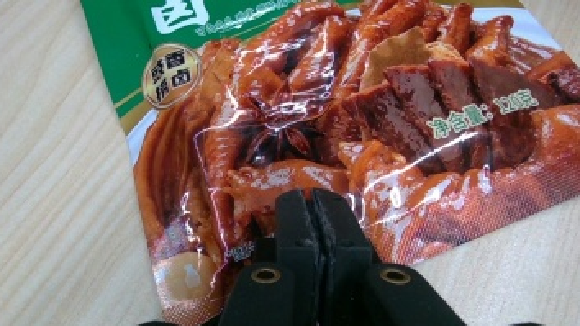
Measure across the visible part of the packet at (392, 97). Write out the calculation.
Real size: about 16.0 cm
Edge pixels: (134, 165), (564, 53)
Size in pixels = sqrt((564 - 134)^2 + (165 - 53)^2) = 444 px
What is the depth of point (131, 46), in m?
0.138
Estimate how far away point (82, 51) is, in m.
0.148
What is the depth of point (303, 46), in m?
0.129
